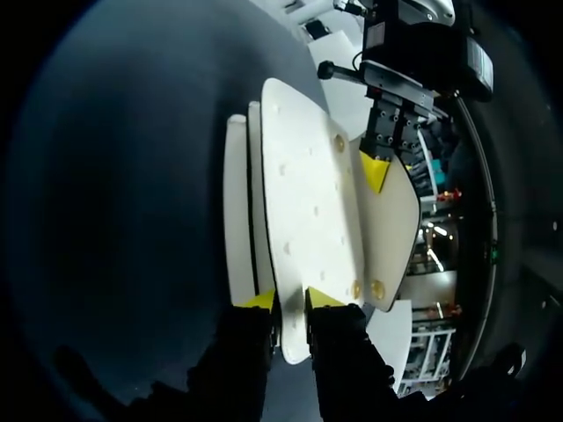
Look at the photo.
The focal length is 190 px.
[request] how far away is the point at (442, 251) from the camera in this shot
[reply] 3.029 meters
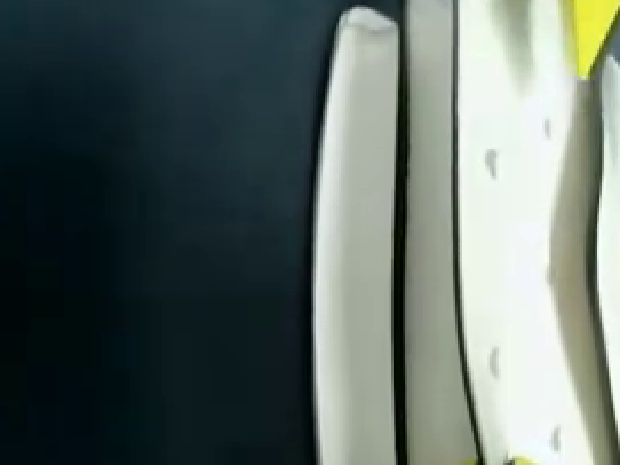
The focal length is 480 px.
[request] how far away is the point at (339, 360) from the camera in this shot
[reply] 0.140 meters
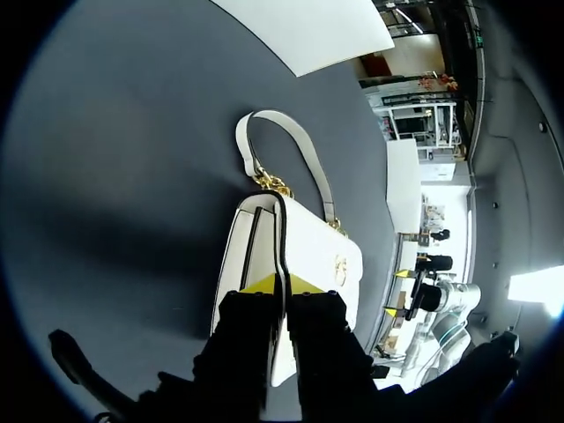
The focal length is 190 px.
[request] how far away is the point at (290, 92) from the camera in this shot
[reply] 0.209 meters
